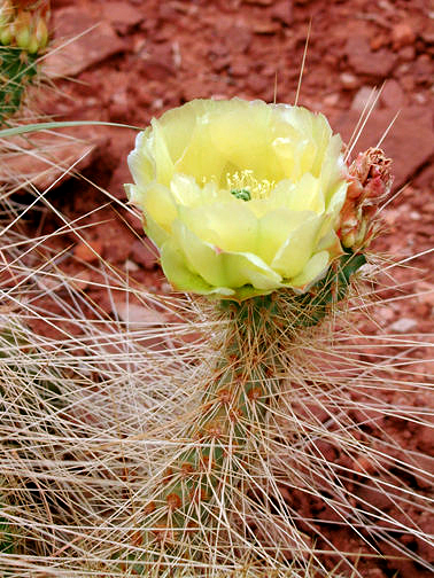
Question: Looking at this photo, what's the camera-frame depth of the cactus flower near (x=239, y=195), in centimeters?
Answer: That's 39cm.

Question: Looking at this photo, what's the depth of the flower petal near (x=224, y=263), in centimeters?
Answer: That's 38cm.

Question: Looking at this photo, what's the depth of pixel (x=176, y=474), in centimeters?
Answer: That's 45cm.

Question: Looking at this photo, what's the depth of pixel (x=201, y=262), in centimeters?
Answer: That's 38cm.

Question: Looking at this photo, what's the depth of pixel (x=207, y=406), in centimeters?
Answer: That's 44cm.

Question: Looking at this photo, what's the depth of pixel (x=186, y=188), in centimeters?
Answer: That's 39cm.

